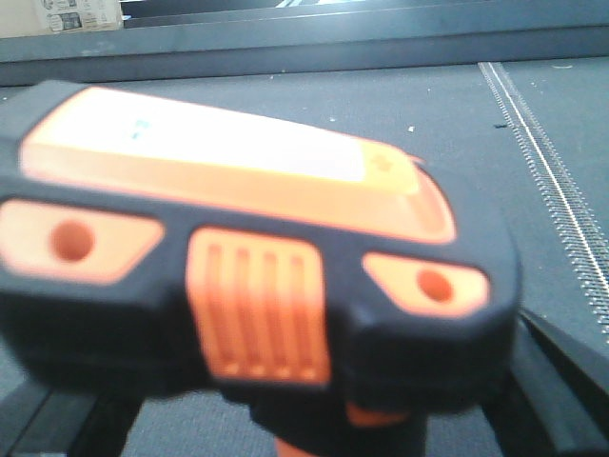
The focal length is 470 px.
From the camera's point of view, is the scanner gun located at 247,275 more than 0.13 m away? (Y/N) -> N
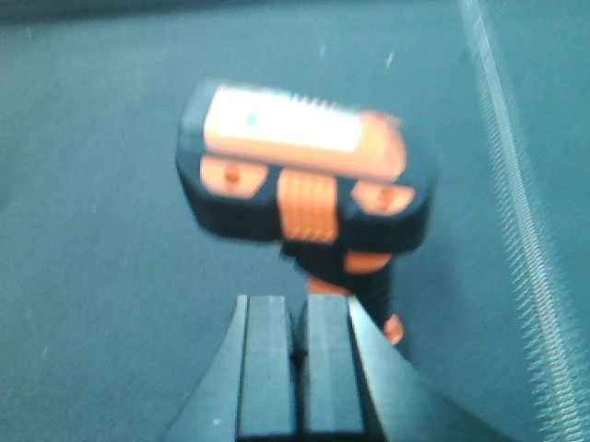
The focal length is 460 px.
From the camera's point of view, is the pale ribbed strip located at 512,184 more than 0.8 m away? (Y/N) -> N
